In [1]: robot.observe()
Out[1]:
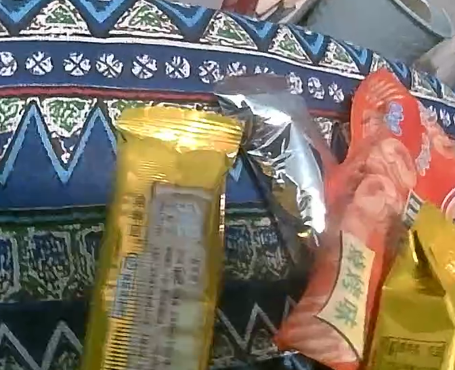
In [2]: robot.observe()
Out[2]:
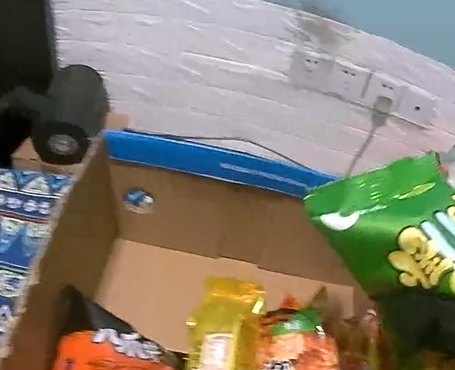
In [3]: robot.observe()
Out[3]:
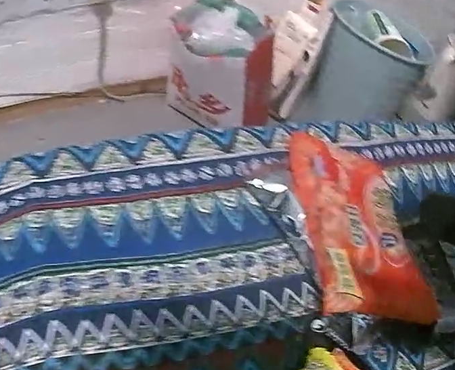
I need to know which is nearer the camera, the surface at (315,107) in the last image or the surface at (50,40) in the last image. the surface at (50,40) in the last image
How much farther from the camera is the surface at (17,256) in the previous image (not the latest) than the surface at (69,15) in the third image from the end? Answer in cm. 15.9 centimeters
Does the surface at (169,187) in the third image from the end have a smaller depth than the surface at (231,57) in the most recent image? yes
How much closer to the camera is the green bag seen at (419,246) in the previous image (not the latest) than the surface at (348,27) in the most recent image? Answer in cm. 64.8 centimeters
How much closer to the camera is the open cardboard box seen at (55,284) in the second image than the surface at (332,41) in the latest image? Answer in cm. 63.7 centimeters
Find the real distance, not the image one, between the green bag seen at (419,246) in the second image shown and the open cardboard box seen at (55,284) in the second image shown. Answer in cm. 18.1 centimeters
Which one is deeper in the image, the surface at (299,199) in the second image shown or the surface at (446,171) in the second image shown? the surface at (446,171) in the second image shown
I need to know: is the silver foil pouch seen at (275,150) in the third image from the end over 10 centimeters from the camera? yes
